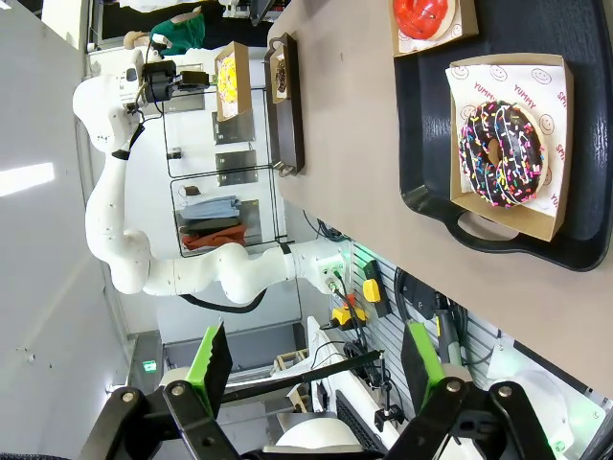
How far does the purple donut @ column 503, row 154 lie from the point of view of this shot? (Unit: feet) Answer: 0.8
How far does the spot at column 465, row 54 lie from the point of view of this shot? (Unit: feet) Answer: 1.0
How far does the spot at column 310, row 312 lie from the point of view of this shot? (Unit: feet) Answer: 14.1
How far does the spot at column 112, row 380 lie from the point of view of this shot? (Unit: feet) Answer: 11.2
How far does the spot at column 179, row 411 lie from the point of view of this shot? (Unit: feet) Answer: 0.3
